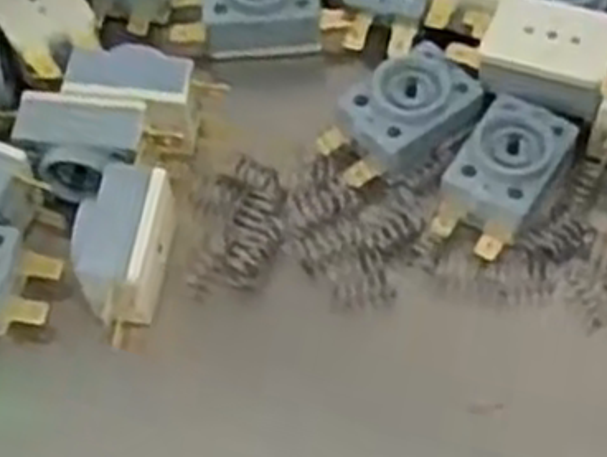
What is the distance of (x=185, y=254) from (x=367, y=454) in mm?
78

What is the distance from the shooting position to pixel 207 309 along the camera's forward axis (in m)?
0.351

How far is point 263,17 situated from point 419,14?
0.162 ft

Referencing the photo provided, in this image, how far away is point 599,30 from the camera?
35.7 centimetres

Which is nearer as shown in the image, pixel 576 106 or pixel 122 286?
pixel 122 286

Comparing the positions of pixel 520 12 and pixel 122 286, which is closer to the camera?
pixel 122 286

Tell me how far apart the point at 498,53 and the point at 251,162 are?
80mm

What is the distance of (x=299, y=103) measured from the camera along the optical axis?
381 mm

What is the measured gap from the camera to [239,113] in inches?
14.99

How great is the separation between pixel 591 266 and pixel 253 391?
0.104m

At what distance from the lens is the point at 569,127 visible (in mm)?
355

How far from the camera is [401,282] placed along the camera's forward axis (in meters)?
0.350

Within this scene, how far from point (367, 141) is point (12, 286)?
4.34 inches

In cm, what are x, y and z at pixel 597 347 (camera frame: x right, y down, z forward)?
(8.4, 3.4, 34.4)

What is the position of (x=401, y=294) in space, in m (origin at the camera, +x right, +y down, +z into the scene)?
(0.028, 0.019, 0.350)

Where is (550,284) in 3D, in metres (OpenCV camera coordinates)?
(0.071, 0.016, 0.349)

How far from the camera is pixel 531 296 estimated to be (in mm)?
349

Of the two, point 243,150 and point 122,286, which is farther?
point 243,150

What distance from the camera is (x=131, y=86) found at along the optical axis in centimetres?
36.2

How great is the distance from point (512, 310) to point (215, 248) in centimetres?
8.8

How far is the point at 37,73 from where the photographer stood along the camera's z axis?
0.373 metres
